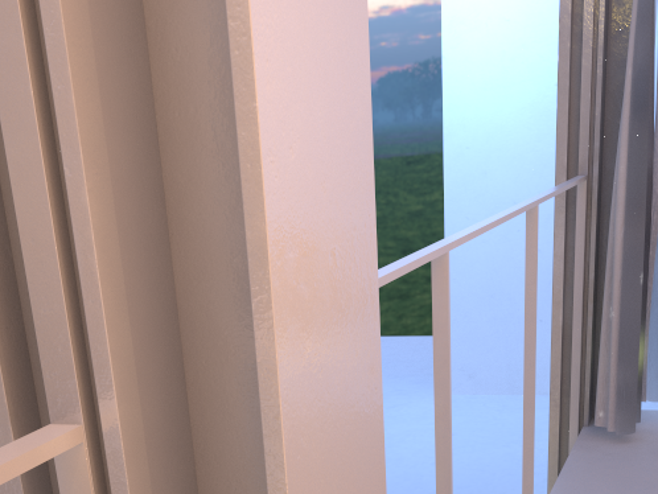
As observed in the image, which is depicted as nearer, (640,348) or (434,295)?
(434,295)

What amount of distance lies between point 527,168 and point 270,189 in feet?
26.9

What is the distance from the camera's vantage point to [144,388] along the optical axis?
516 mm

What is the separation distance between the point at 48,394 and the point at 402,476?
6.39 metres

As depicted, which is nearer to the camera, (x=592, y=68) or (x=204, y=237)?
(x=204, y=237)

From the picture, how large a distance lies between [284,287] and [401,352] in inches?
408

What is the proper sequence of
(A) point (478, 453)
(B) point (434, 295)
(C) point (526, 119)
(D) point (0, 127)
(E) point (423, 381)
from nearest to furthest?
(D) point (0, 127)
(B) point (434, 295)
(A) point (478, 453)
(C) point (526, 119)
(E) point (423, 381)

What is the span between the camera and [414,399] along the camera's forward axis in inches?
345

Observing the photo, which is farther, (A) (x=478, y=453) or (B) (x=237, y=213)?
(A) (x=478, y=453)

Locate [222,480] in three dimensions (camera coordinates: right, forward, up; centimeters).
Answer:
(-5, 56, -12)

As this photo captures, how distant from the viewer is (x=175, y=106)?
54cm

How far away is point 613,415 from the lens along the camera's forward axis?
2.15 meters

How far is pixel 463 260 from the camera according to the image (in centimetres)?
873

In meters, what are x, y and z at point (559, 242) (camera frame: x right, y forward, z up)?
(0.45, 2.27, 0.00)

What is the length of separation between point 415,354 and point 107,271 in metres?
10.2

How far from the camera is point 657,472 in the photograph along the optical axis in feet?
6.38

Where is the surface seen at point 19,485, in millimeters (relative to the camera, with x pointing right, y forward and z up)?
(-149, 512, -109)

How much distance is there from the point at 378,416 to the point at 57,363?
18cm

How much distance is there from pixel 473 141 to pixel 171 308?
8191 mm

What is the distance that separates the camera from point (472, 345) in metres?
8.76

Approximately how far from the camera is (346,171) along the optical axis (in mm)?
554

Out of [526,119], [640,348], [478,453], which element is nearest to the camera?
[640,348]

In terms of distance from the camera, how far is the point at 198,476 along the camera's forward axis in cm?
56
